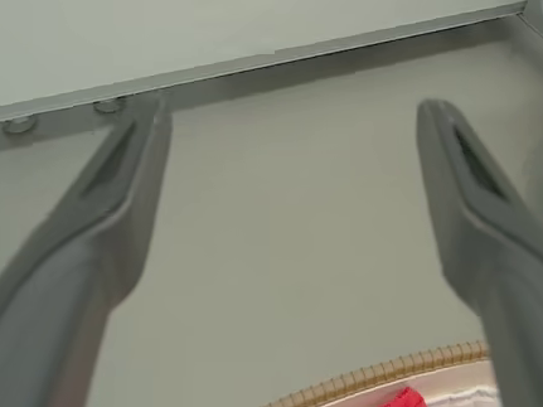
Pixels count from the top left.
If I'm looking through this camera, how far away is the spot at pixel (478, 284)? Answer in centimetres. 8.4 centimetres
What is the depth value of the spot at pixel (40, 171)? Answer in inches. 26.6 inches
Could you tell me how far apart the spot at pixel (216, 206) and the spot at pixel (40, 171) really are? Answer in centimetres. 19.9 centimetres
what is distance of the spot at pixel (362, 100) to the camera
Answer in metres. 0.767 metres
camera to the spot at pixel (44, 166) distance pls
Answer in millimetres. 682 millimetres
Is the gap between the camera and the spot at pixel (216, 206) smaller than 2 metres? yes
